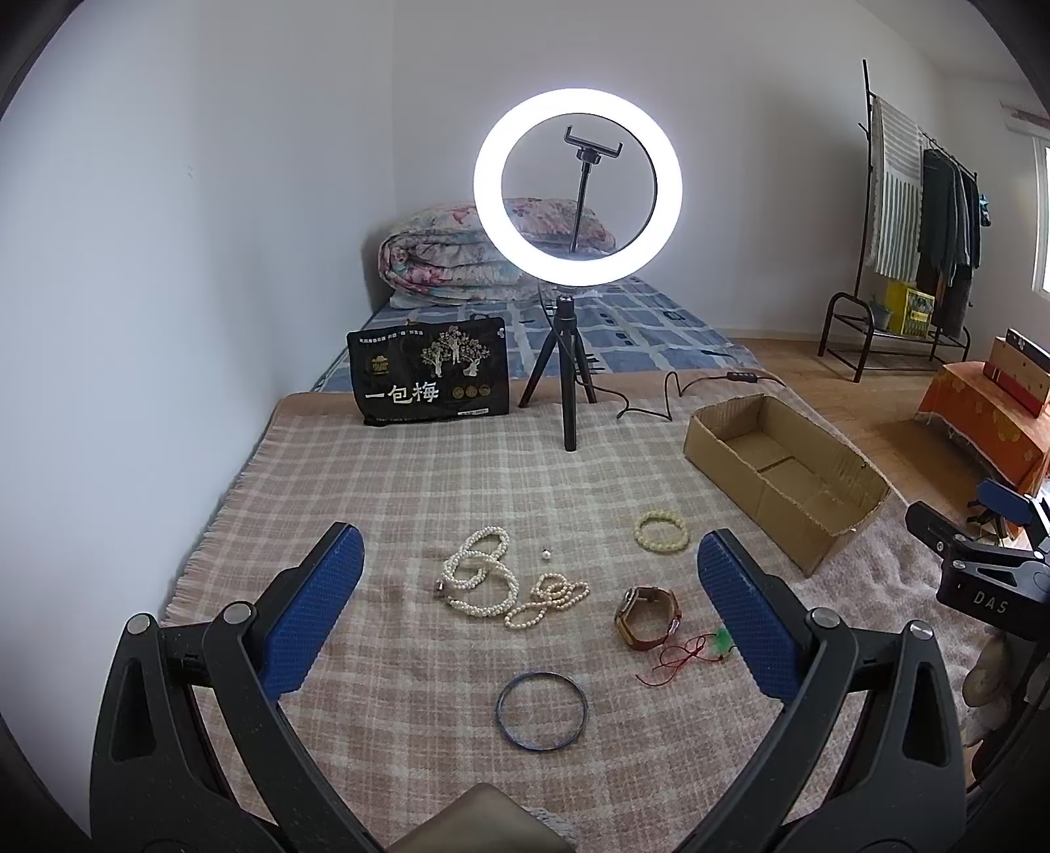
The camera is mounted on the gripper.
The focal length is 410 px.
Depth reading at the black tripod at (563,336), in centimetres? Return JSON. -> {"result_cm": 54.1}
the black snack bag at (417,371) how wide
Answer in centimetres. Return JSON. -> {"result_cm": 14.4}
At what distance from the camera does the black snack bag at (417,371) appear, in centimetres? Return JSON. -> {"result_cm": 57.7}
